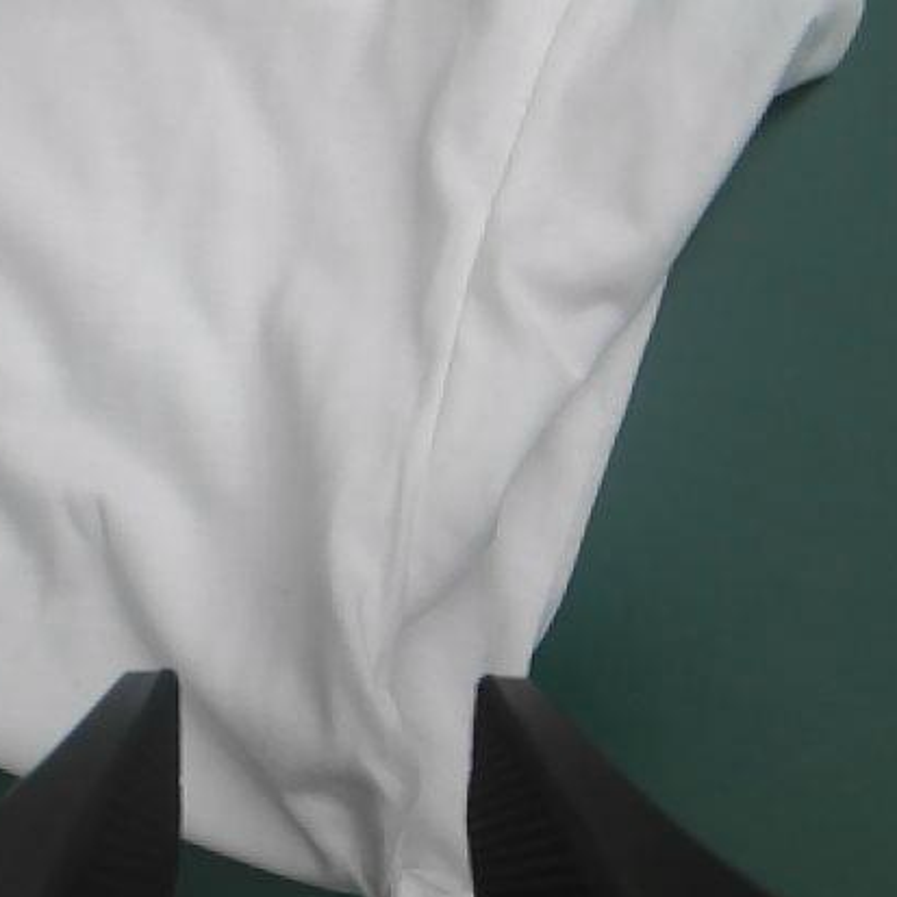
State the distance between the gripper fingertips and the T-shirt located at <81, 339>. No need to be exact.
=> Around 0.19 m.
